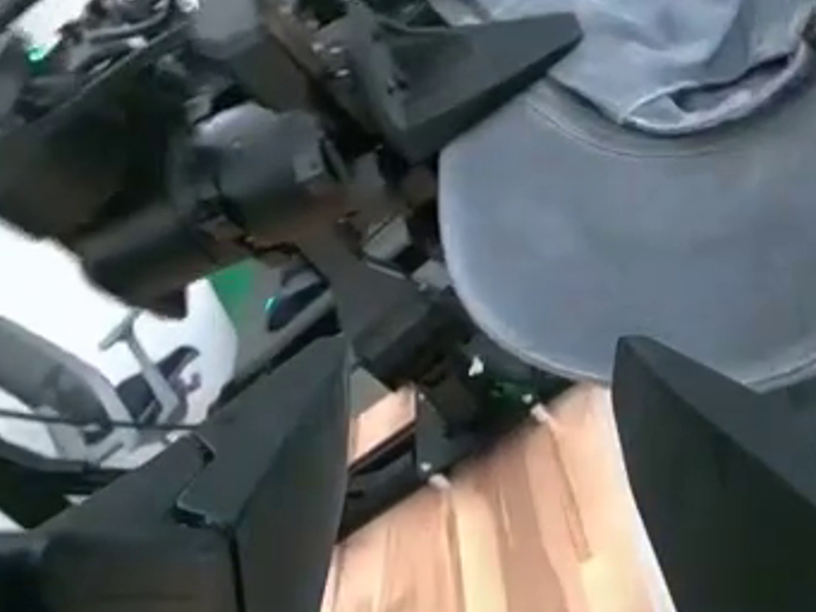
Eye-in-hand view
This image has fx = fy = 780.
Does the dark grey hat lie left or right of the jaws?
right
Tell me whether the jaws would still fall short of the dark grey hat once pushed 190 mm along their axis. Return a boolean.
False
